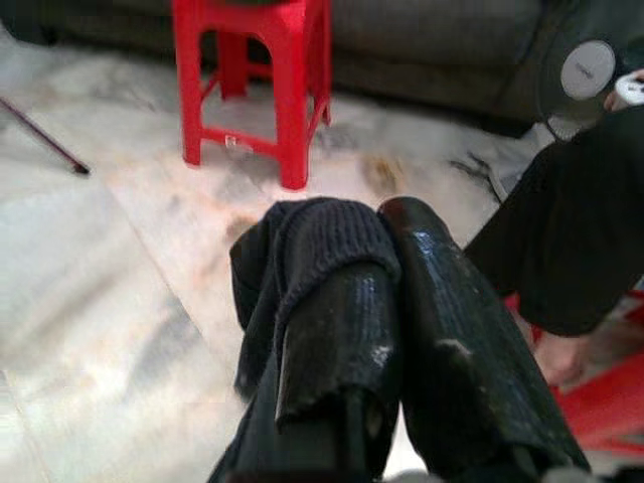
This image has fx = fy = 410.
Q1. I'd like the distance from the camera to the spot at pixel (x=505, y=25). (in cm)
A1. Maybe 95.7cm.

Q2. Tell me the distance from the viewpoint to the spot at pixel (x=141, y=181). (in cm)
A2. Somewhere near 103.4cm.

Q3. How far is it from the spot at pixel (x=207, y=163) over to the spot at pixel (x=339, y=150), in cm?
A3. About 36.8cm apart.

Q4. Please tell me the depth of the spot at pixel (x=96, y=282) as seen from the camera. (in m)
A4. Somewhere near 0.864m.

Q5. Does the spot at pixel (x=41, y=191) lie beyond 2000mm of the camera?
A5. No

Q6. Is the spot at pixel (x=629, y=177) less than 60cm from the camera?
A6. Yes

